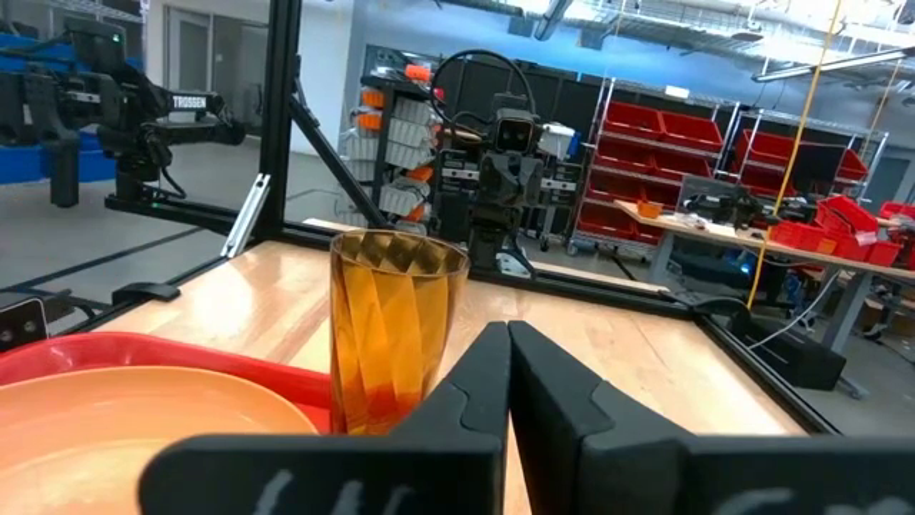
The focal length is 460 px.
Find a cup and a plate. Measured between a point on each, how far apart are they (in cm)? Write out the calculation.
Cup: pixel (386, 255), depth ~ 31.1 cm
Plate: pixel (90, 421), depth ~ 28.8 cm
Gap across the image ~ 21.2 cm
Depth gap = 31.1 - 28.8 = 2.3 cm
Straight-line distance = sqrt(gap across the image**2 + depth gap**2) = sqrt(21.2**2 + 2.3**2) = 21.3 cm
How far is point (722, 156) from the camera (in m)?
4.023
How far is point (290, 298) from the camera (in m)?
0.560
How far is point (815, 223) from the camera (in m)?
2.517
